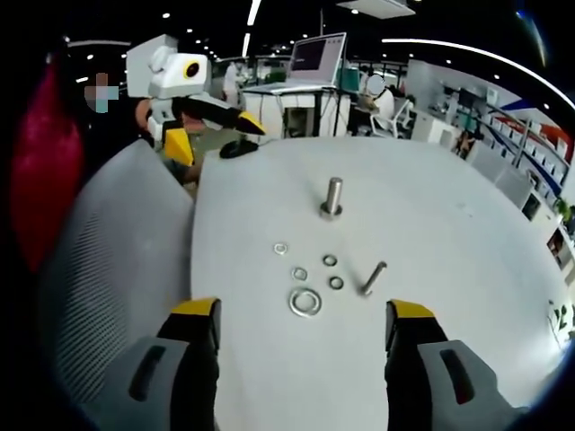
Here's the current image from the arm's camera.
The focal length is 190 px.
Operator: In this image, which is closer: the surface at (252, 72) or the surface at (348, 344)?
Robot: the surface at (348, 344)
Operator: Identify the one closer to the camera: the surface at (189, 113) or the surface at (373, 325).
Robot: the surface at (373, 325)
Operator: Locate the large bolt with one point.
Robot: (332, 198)
